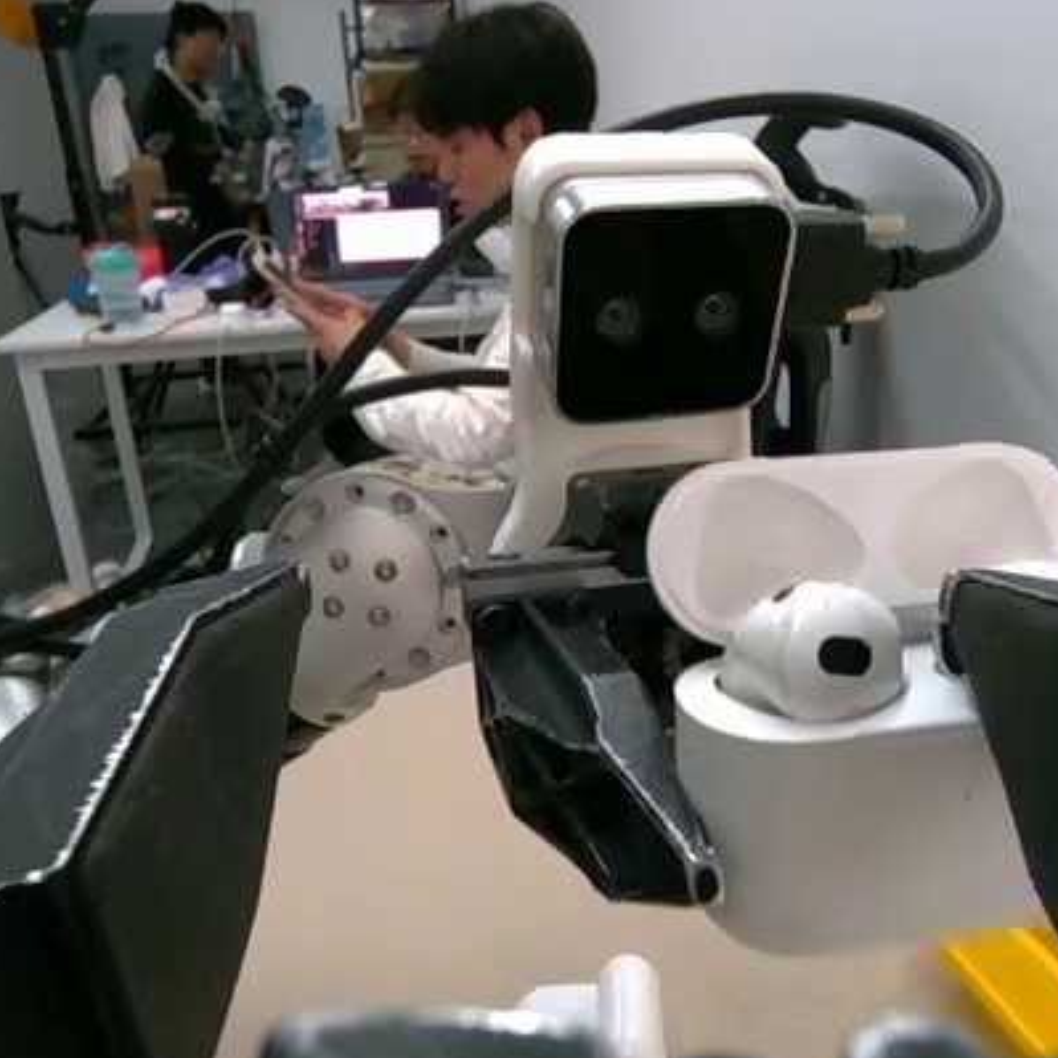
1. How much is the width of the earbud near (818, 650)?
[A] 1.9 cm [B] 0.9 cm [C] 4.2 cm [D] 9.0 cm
A
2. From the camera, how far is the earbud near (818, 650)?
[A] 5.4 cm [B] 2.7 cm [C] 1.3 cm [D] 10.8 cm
D
